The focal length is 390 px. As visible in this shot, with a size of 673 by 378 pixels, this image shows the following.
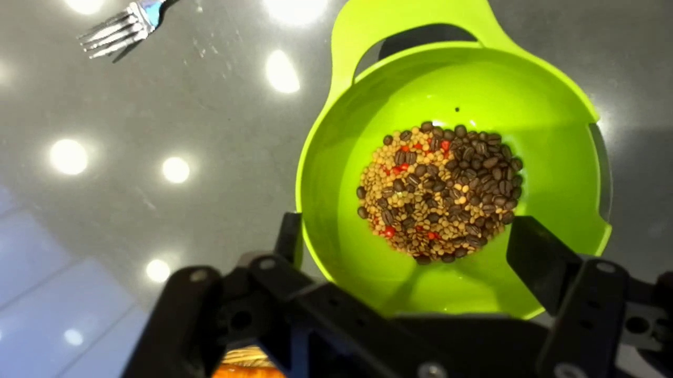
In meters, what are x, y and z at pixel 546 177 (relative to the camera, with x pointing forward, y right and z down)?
(0.274, 0.148, -0.008)

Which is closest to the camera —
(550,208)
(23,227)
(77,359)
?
(550,208)

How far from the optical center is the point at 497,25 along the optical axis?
0.668ft

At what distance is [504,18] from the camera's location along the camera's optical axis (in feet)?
0.924

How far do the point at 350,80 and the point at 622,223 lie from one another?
25.5 centimetres

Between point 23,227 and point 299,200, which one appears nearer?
point 299,200

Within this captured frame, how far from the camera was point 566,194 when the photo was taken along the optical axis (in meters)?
0.256

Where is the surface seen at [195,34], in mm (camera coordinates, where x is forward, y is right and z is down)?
(315, -116, -127)

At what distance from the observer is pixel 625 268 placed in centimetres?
32.1

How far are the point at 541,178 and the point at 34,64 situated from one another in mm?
438

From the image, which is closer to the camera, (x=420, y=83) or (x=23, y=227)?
(x=420, y=83)

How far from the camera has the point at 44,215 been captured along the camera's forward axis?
0.400 metres

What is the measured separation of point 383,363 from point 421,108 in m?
0.250

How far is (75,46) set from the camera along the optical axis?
0.336m

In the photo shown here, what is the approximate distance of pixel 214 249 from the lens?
0.378 meters

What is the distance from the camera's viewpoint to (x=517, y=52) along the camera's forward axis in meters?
0.204

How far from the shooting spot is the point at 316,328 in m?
0.087

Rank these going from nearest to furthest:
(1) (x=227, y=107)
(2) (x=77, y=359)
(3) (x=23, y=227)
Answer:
(1) (x=227, y=107), (3) (x=23, y=227), (2) (x=77, y=359)

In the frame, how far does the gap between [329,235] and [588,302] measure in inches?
8.07

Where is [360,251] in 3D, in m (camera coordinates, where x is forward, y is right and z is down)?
(0.308, 0.018, 0.050)

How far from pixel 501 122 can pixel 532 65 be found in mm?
80

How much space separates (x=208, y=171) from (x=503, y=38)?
0.261 metres

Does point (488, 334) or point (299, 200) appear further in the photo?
point (299, 200)
